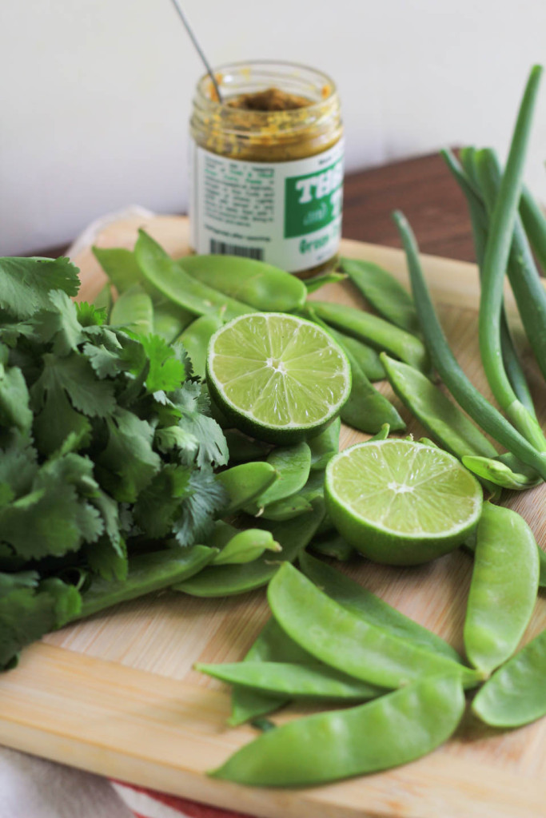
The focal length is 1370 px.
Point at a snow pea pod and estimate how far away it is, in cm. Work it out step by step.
Location: (351, 737)
Opposite edges: (211, 774), (462, 705)
Size in pixels = sqrt((462 - 211)^2 + (774 - 705)^2) = 260 px
Real size: about 7.7 cm
Depth = focal length * real size / size in pixels = 1370 * 7.7 / 260 = 40.6 cm
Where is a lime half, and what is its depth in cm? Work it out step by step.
Location: (402, 500)
Opposite edges: (325, 485), (479, 514)
Size in pixels = sqrt((479 - 325)^2 + (514 - 485)^2) = 157 px
Real size: about 5.2 cm
Depth = focal length * real size / size in pixels = 1370 * 5.2 / 157 = 45.4 cm
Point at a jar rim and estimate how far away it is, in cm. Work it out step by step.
Location: (266, 65)
Opposite edges: (197, 84), (336, 88)
Size in pixels = sqrt((336 - 197)^2 + (88 - 84)^2) = 139 px
Real size: about 5.9 cm
Depth = focal length * real size / size in pixels = 1370 * 5.9 / 139 = 58.2 cm
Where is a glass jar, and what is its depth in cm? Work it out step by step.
Location: (269, 166)
Opposite edges: (259, 61), (276, 266)
Size in pixels = sqrt((276 - 259)^2 + (266 - 61)^2) = 206 px
Real size: about 8.5 cm
Depth = focal length * real size / size in pixels = 1370 * 8.5 / 206 = 56.5 cm
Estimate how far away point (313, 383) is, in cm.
49.1
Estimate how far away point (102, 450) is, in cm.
44.4
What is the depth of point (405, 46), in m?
0.729
